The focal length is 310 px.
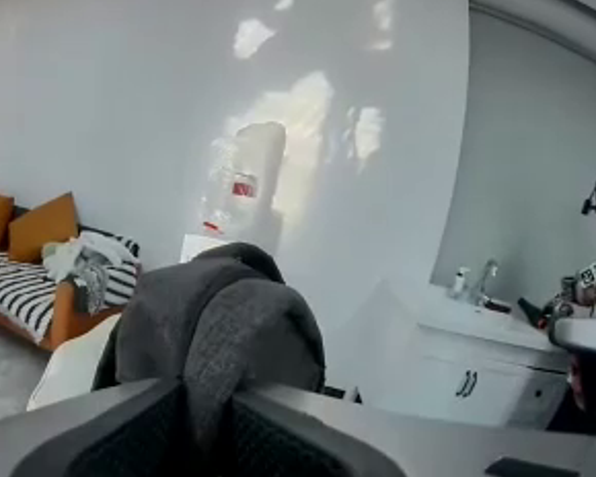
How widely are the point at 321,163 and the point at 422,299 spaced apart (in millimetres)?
825

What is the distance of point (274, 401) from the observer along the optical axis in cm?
9.2

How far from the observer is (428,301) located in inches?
59.13

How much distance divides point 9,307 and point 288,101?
1759 millimetres

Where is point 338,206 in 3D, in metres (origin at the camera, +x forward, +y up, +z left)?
(1.670, 0.164, -0.210)

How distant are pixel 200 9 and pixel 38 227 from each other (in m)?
1.658

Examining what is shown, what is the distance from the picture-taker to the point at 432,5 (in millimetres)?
1547

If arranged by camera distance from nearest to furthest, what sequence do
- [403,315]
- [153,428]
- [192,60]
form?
[153,428] < [403,315] < [192,60]

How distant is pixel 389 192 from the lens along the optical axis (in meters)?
1.668

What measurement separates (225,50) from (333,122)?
0.721m

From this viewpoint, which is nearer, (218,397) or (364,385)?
(218,397)

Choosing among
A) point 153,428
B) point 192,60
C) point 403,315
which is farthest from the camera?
point 192,60

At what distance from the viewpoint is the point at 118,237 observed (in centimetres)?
161.6

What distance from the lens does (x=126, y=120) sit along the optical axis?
1.564 meters

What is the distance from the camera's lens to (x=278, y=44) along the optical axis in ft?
5.093

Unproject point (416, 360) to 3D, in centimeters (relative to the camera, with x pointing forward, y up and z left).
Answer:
(128.2, -49.2, -50.2)

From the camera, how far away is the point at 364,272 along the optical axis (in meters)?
1.715

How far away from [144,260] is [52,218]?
2.117 feet

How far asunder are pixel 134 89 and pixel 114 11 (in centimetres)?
61.3

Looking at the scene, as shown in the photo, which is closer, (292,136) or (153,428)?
(153,428)

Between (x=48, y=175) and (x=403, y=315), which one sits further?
(x=48, y=175)

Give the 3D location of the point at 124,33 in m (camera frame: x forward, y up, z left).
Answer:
(1.494, 1.300, 0.987)

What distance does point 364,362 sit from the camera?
172.3cm
